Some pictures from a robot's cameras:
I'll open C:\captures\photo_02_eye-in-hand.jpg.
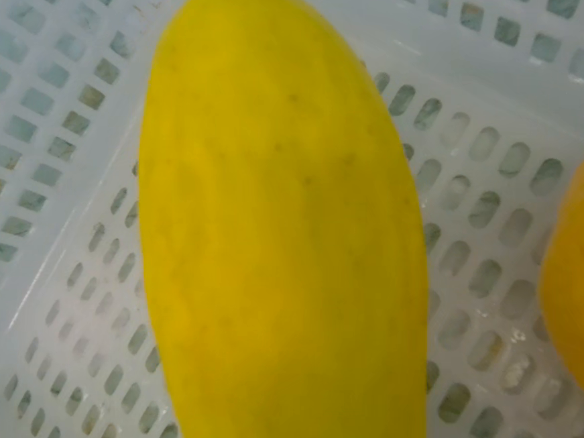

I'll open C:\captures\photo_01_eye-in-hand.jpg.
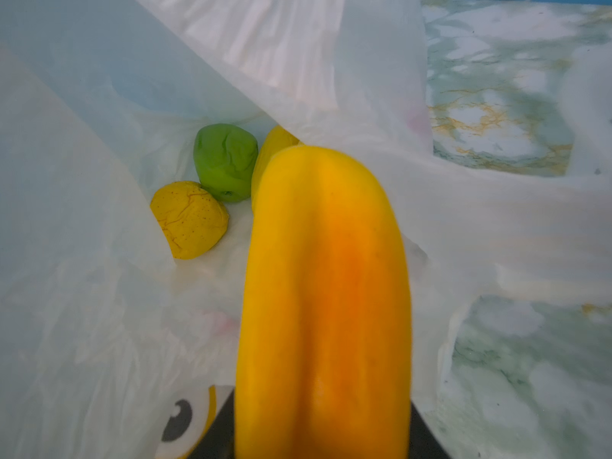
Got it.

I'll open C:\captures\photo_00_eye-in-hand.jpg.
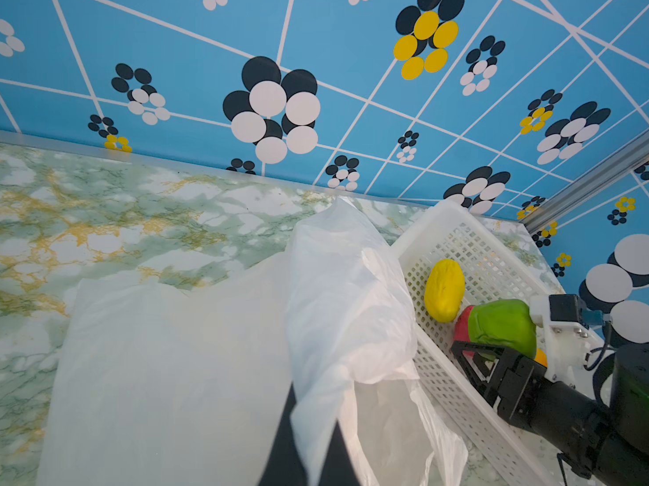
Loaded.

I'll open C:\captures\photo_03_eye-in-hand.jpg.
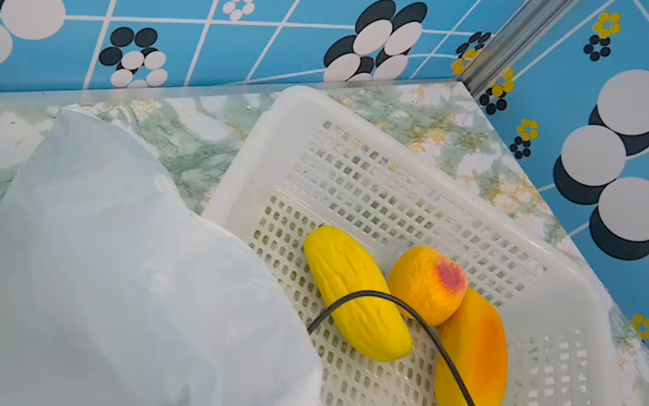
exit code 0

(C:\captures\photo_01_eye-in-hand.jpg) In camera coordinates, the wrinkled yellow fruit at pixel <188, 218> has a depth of 245 millimetres.
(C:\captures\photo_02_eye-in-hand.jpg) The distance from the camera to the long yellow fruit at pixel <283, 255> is 62 millimetres.
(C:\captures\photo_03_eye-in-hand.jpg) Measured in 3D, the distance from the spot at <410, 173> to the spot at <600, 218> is 397 millimetres.
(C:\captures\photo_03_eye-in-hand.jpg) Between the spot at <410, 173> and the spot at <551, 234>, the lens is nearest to the spot at <410, 173>.
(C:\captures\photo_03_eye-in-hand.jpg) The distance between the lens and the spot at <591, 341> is 513 millimetres.
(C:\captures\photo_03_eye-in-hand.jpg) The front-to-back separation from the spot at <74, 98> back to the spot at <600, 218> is 324 millimetres.
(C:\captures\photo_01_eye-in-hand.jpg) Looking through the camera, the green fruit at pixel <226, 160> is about 252 millimetres away.
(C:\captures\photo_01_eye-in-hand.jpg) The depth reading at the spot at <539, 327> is 180 millimetres.
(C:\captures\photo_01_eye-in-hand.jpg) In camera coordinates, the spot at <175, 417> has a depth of 160 millimetres.
